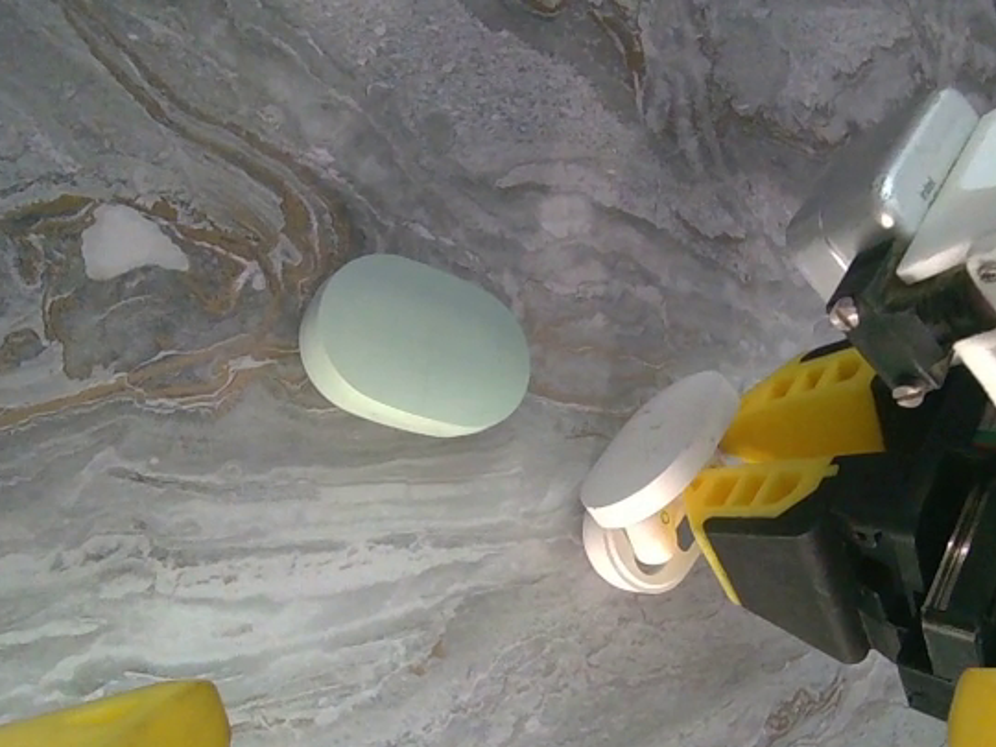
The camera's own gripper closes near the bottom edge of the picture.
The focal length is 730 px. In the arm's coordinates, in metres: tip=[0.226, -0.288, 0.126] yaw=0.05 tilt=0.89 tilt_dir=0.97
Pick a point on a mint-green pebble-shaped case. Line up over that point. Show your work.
Mint-green pebble-shaped case: pixel (414, 345)
Spot straight below the gripper: (318, 663)
Error right in the image: about 0.009 m
Error up in the image: about 0.077 m
Image right, in the arm's axes = (cos(yaw), sin(yaw)) = (cos(0.05), sin(0.05)) = (0.999, 0.050)
Image up, in the arm's axes = (-sin(yaw), cos(yaw)) = (-0.050, 0.999)
Move = error right * image right + error up * image up = 0.009 * (0.999, 0.050) + 0.077 * (-0.050, 0.999) = (0.005, 0.077) m
New position = tip + move = (0.226, -0.288) + (0.005, 0.077) = (0.231, -0.211) m
Length of the move = sqrt(0.005^2 + 0.077^2) = 0.077 m
Already lined up (within 0.02 m)? 0.077 >= 0.02, so no
